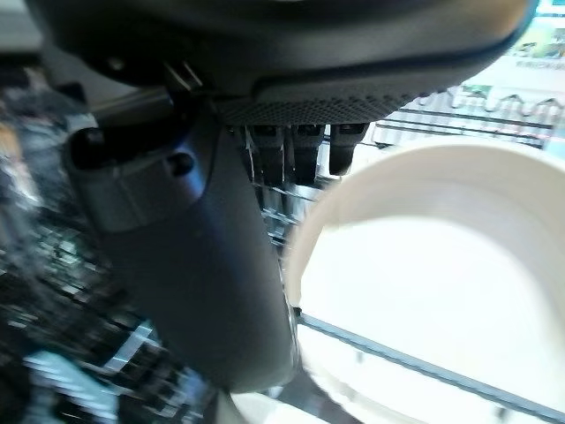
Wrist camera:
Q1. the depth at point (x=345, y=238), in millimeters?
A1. 199 mm

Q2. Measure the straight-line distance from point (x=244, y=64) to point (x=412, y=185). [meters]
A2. 0.166 m

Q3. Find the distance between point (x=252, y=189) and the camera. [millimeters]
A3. 71 mm

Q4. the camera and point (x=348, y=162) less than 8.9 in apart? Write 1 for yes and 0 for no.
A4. 1

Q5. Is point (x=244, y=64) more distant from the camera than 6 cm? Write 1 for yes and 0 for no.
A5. 0

